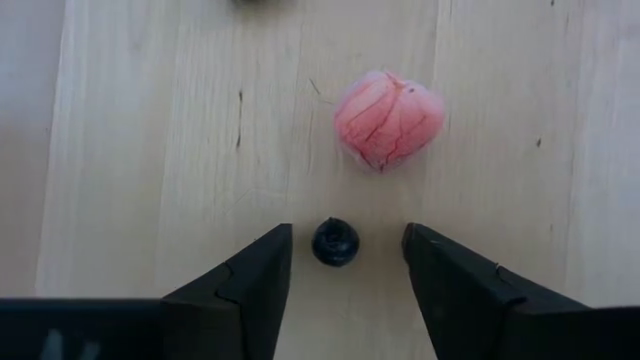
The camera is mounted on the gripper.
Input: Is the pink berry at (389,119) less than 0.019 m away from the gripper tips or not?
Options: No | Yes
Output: No
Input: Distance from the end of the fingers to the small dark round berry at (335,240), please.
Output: 0.008 m.
